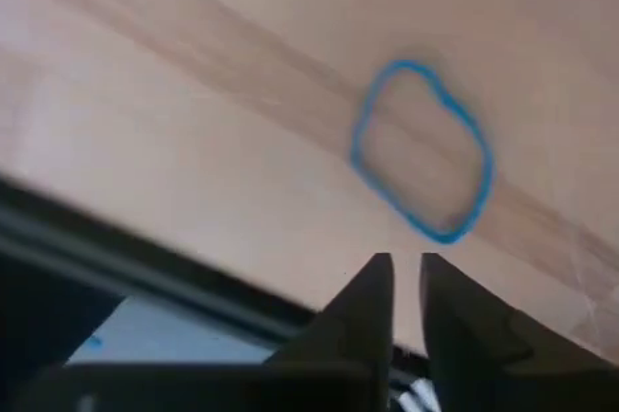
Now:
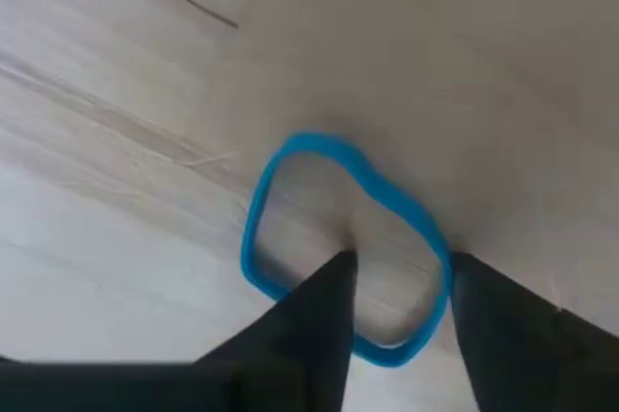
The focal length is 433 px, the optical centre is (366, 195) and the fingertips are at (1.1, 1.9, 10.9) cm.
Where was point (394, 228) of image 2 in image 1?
[453, 131]
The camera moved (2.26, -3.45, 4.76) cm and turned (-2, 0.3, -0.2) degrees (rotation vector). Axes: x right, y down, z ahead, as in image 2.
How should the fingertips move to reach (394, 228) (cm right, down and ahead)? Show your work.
Match in image 1: (453, 131)
Lens distortion: small
Corrected for the turn = (453, 131) rotated by (2, -0.3, 0.2) degrees = (451, 116)
Parallax in y = 116 - 228 = -112 px
Pixels from centre = 116 - 195 = -79 px
Depth = (focal length * move down - pixels from centre * move ahead) / parallax = (433 * (-3.45) - (-79) * 4.76) / (-112) = (-1493.85 - (-376.04)) / (-112) = -1117.81 / (-112) = 10.0 cm
Right of the camera = (x - centre x) * depth / focal length = (394 - 366) * 10.0 / 433 = 0.6 cm
Down from the camera = (y - centre y) * depth / focal length = (228 - 195) * 10.0 / 433 = 0.8 cm
From the fingertips = (right, down, depth) - fingertips = (0.6, 0.8, 10.0) - (1.1, 1.9, 10.9) = (-0.5, -1.1, -0.9) cm
Is that point where the fingertips would close? maybe
